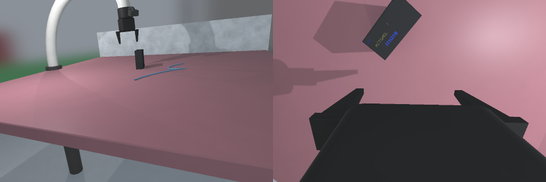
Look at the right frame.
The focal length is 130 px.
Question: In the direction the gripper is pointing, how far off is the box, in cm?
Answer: Roughly 3.4 cm.

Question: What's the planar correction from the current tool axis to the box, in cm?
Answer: Left by 1.7 cm; up by 5.8 cm.

